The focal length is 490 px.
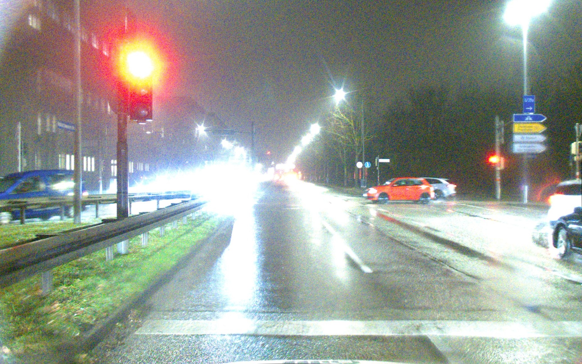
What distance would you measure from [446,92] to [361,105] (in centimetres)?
1887

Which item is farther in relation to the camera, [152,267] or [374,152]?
[374,152]

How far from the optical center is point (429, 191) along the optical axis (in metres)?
27.9

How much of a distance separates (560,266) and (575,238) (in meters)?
1.05

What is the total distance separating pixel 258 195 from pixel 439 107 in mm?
37555

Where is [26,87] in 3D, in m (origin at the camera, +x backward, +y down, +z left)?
(-46.10, -8.24, 25.32)

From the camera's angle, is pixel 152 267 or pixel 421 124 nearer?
pixel 152 267

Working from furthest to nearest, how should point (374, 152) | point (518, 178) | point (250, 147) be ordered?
point (374, 152) > point (518, 178) > point (250, 147)

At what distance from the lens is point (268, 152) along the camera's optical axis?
138 ft

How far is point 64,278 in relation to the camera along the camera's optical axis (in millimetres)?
6335

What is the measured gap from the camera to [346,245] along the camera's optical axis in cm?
1156

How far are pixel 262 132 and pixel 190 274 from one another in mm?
34755

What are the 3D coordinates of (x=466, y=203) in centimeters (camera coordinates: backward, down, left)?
(-2700, 128, -944)

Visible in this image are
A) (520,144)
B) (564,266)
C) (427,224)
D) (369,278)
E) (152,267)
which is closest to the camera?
(152,267)

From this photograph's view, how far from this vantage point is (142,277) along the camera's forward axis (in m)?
6.55

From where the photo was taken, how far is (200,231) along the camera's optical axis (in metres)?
12.1

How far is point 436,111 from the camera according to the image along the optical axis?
69.9 metres

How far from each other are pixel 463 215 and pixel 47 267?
17.3m

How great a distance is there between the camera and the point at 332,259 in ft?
31.3

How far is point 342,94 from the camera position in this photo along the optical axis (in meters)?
53.4

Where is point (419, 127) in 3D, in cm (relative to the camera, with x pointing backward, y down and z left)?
(-7054, -701, -1789)

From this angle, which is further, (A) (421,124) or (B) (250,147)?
(A) (421,124)

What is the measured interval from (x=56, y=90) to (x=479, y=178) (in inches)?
1885
